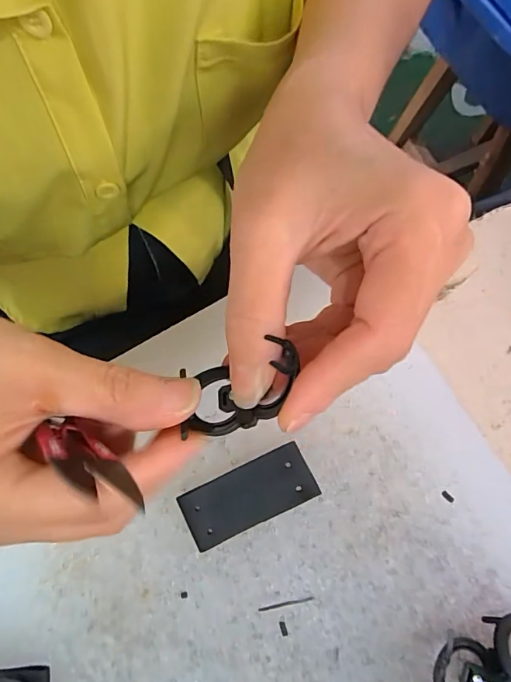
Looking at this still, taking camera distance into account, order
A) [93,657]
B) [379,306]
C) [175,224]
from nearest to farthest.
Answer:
[379,306] → [93,657] → [175,224]

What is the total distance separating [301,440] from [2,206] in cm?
19.4

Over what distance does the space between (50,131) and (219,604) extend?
22.9cm

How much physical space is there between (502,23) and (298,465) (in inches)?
16.05

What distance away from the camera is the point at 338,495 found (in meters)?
0.20

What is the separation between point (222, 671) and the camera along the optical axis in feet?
0.59

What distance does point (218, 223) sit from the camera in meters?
0.35

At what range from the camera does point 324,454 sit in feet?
0.68

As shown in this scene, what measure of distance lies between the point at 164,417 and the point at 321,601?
11.6cm

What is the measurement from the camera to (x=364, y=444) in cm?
20.8

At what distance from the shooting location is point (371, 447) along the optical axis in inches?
8.17

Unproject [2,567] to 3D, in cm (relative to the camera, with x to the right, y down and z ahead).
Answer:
(-11.8, 10.6, 19.5)

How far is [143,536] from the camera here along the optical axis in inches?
7.75

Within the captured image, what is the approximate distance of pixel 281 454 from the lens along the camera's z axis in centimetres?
20.3

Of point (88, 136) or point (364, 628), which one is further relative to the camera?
point (88, 136)

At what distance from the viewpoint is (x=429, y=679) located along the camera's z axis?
0.18 metres

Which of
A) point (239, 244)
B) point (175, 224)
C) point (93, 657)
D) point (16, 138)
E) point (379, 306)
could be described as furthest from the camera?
point (175, 224)

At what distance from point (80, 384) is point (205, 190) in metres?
0.23

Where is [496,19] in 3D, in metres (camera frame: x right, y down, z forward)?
(0.197, -0.262, 0.395)

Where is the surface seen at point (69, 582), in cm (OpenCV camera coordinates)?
(-8.6, 11.1, 19.2)

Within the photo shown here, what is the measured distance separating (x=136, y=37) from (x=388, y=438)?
0.21 meters

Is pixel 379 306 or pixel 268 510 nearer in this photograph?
pixel 379 306

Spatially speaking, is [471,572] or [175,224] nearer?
[471,572]
